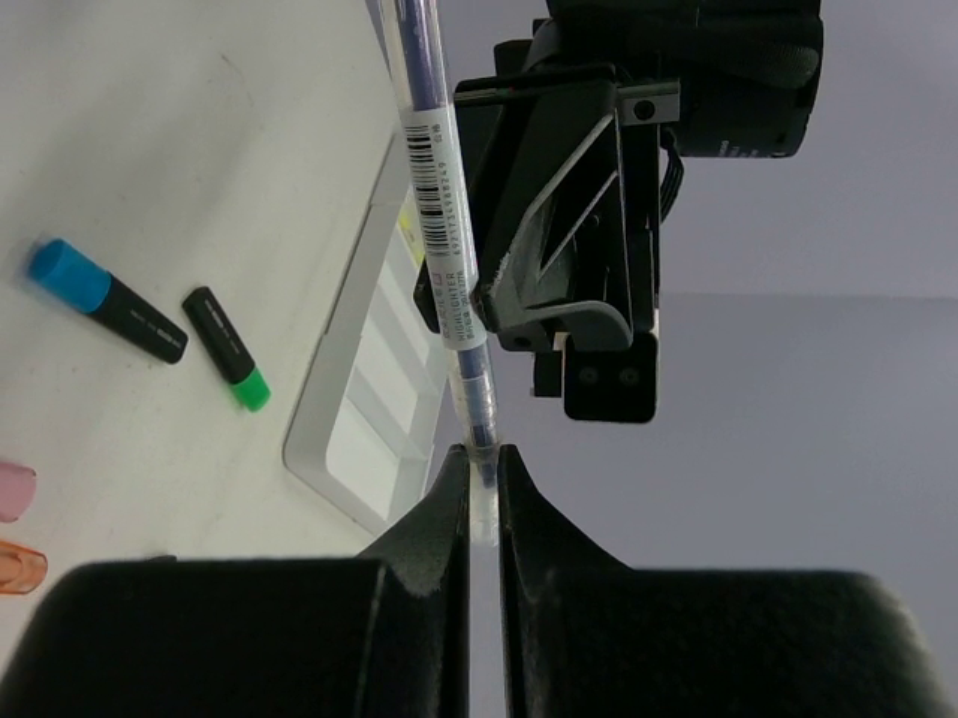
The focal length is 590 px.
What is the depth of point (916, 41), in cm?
63.4
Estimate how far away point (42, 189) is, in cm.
29.7
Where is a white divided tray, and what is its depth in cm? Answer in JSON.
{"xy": [367, 412], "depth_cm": 66.2}
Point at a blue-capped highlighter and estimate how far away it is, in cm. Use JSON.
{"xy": [62, 269], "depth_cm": 29.4}
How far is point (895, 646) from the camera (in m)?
0.031
